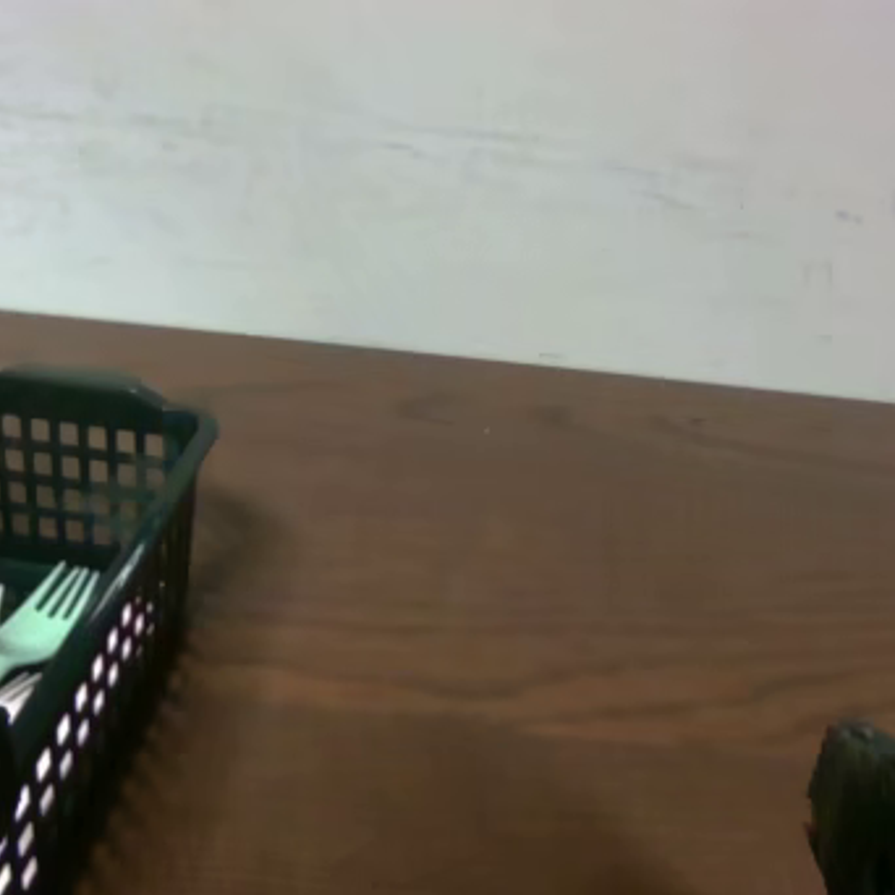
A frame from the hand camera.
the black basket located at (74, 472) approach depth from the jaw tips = 0.250 meters.
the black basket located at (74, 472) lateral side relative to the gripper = Left.
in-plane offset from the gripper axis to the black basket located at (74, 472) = 0.141 meters to the left / 0.078 meters down.
